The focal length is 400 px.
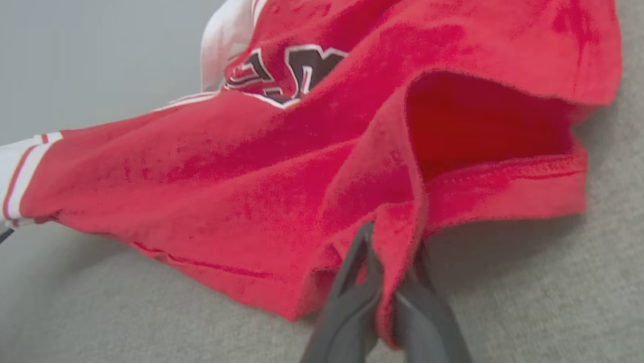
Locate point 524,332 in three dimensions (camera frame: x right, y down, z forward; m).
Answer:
(0.057, 0.042, 0.103)

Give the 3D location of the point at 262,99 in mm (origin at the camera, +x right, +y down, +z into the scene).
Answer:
(-28, -39, 197)

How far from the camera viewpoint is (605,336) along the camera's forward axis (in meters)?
0.091

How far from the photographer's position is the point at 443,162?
13.3 cm

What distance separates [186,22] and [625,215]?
71.8 cm

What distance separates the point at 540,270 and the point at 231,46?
296 millimetres

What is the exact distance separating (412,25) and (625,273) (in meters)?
0.121

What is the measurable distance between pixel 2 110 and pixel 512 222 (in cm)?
99.8

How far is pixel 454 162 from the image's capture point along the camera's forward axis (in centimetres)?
13.3

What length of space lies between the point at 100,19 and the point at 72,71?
127 millimetres

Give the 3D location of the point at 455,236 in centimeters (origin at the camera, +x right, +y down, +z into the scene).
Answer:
(4.7, 1.9, 13.4)

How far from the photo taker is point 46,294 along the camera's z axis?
32.2 cm

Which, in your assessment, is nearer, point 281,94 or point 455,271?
point 455,271

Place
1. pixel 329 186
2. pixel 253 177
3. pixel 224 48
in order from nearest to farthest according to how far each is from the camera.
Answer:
pixel 329 186
pixel 253 177
pixel 224 48

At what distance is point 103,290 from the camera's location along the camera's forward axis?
10.36 inches

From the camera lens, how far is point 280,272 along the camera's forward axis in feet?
0.523

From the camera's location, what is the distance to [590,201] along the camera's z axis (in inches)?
4.47

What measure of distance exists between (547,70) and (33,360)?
12.89 inches

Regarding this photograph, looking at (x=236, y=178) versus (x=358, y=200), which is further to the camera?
(x=236, y=178)

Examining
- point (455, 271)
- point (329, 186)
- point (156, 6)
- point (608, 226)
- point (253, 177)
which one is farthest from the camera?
point (156, 6)

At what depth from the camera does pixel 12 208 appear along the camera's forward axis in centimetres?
24.4

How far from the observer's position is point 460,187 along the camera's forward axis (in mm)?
124

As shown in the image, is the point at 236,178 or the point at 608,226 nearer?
the point at 608,226
